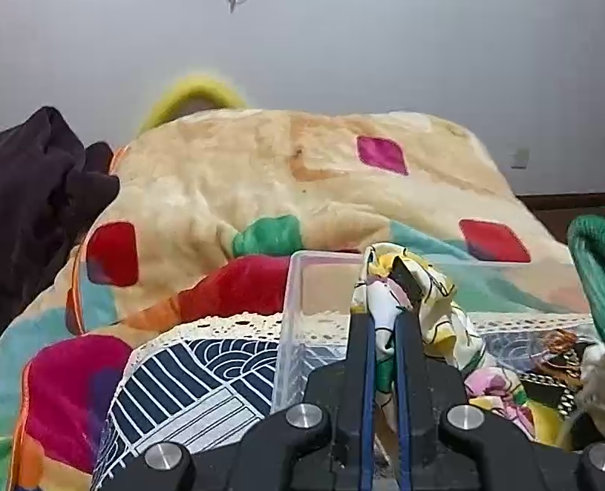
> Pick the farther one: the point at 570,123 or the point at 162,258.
The point at 570,123
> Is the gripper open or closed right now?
The gripper is closed, with its jaws pinching a piece of patterned fabric.
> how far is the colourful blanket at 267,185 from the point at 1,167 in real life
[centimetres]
About 43.4 centimetres
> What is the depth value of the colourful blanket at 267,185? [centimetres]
About 67.0 centimetres
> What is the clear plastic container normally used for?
It is normally used for storing and organising small items.
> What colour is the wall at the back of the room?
Pale grey
